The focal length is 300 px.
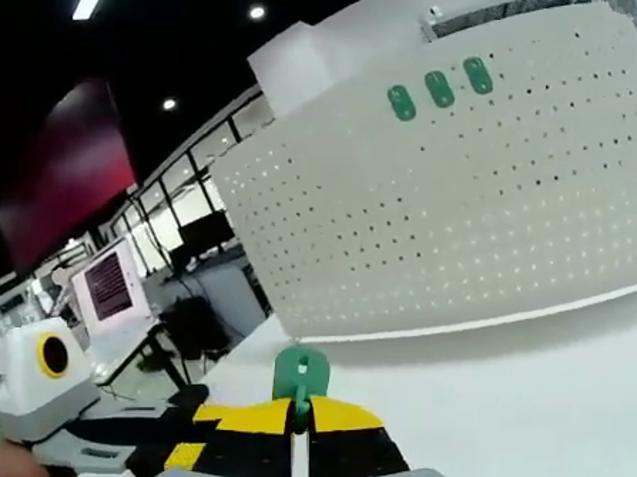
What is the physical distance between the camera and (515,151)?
0.285 m

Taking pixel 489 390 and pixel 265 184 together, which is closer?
pixel 489 390

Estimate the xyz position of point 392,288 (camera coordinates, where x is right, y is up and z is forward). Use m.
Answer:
(0.108, -0.072, 0.425)

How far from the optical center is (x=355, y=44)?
95.25 inches

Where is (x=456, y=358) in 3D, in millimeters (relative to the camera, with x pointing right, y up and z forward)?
(182, -152, 340)

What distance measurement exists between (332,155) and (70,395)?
38.4 centimetres

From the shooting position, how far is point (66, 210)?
0.551m

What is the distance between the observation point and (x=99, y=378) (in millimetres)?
457

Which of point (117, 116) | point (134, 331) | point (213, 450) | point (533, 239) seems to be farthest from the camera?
point (134, 331)

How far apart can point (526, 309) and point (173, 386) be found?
8.540ft

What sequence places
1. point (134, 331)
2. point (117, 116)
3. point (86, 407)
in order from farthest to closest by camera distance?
point (134, 331) > point (117, 116) > point (86, 407)

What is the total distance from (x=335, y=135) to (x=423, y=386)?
337mm

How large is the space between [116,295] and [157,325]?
167 millimetres

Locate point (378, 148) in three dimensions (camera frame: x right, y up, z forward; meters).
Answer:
(0.076, 0.113, 0.363)

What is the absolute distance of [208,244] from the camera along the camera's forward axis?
9.373 feet

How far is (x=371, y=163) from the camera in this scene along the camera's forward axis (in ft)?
1.231

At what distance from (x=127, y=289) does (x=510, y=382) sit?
0.830m

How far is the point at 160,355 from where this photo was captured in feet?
2.558

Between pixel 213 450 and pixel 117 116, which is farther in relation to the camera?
pixel 117 116

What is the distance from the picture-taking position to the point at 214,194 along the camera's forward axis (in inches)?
179.16

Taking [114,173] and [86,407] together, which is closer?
[86,407]

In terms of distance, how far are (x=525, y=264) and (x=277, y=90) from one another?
2902 millimetres

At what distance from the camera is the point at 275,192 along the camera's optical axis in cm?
45.9
